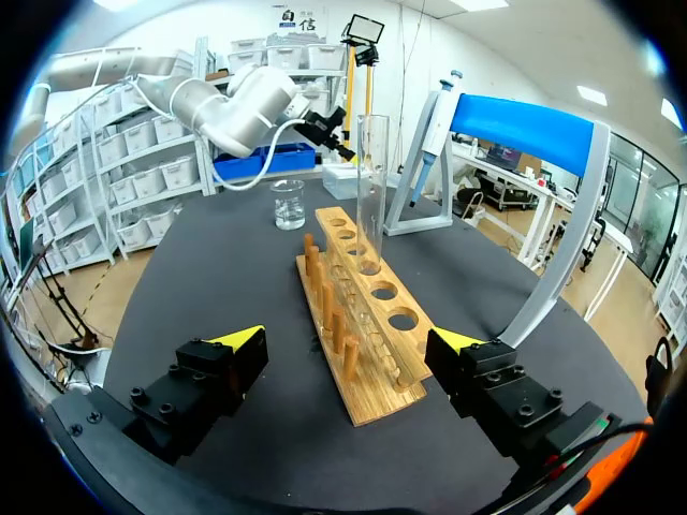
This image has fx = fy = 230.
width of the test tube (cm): 1.9
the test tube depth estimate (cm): 12.8
